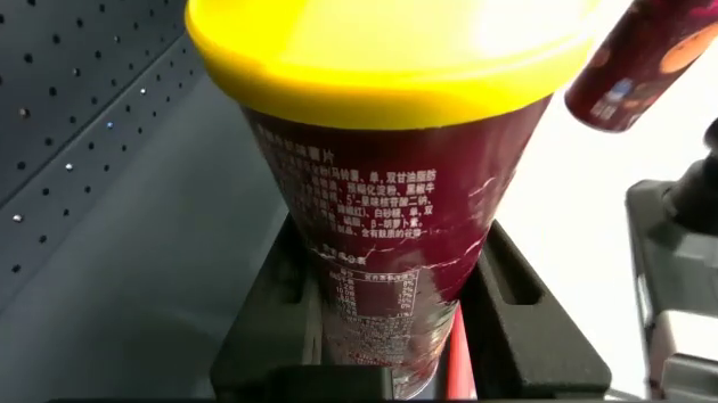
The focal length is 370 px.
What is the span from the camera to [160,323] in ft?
0.804

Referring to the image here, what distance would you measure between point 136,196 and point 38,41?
0.127 meters

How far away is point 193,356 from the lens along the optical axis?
0.758 feet

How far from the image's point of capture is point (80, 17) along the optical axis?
0.291 m

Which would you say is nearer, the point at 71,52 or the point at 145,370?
the point at 145,370

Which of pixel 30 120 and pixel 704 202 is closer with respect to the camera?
pixel 30 120

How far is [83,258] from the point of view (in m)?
0.278

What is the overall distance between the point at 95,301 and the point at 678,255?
62.1cm

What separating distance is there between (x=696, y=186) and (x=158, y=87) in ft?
2.060

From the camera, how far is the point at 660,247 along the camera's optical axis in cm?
48.5

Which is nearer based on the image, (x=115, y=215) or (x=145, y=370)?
(x=145, y=370)

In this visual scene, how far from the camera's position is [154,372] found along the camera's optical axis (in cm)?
22.5

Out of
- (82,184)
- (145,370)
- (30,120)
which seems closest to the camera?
(145,370)

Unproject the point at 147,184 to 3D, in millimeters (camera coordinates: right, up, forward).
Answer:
(-188, 14, 334)

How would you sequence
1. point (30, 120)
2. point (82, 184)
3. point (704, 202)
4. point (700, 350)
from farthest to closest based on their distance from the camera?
point (704, 202)
point (700, 350)
point (82, 184)
point (30, 120)

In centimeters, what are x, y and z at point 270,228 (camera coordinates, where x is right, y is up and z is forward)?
(-7.0, -2.2, 29.7)

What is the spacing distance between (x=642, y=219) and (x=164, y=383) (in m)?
0.591

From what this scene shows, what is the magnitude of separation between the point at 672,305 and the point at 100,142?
2.021ft

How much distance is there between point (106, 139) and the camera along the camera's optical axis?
326mm

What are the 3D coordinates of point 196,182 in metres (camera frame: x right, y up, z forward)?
(-0.144, 0.016, 0.335)

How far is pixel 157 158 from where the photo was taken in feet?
1.175

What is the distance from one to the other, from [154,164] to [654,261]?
588 mm

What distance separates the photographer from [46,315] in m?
0.248
